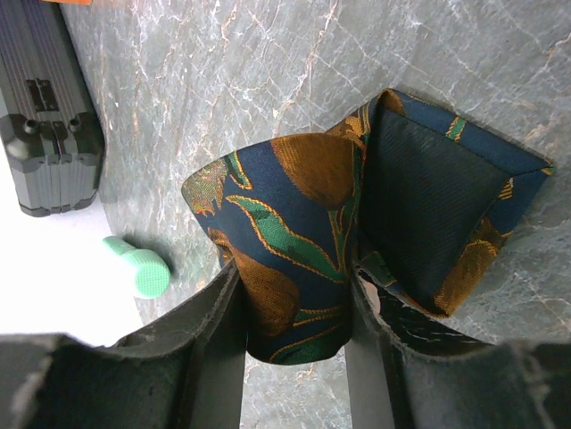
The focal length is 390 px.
In this photo, of the point at 289,113 and the point at 532,331, the one closer to the camera is the point at 532,331.
The distance between the lens and the point at 159,339 is 0.07 m.
The point at 402,88 is at a depth of 0.13 m.
For the point at 426,129 versus the point at 95,318, closer to the camera is the point at 426,129.
From where the picture was taken, the point at 463,307 is about 0.13 m away.
Straight-line distance, the point at 159,339 to the point at 426,129: 0.10 m.
